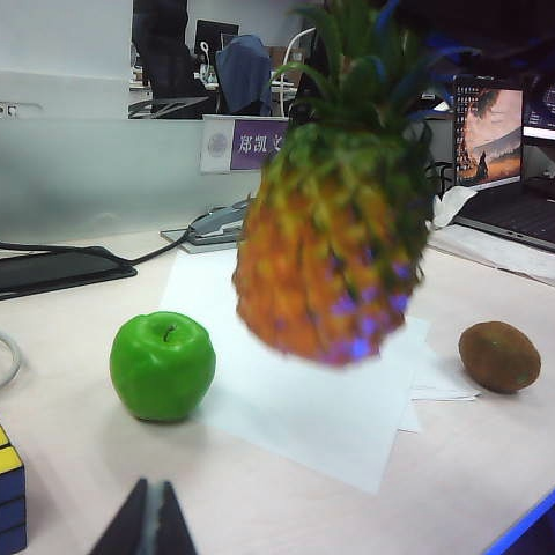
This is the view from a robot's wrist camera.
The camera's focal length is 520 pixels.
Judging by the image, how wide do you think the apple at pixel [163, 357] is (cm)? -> 8 centimetres
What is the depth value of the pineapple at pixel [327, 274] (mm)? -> 259 millimetres
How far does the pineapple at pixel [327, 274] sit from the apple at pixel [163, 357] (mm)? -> 149 millimetres
